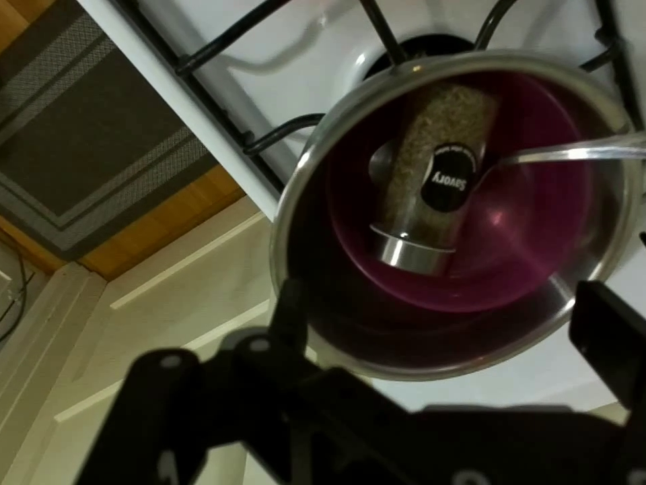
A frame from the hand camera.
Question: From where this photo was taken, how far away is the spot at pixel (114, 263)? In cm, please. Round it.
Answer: Roughly 159cm.

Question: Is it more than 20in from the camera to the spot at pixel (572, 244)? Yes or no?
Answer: No.

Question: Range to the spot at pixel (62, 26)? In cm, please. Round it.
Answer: I'd say 116cm.

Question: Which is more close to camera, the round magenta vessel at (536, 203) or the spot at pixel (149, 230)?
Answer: That would be the round magenta vessel at (536, 203).

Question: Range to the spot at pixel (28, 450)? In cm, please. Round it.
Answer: Looks like 113cm.

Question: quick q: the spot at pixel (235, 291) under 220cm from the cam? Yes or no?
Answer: Yes.

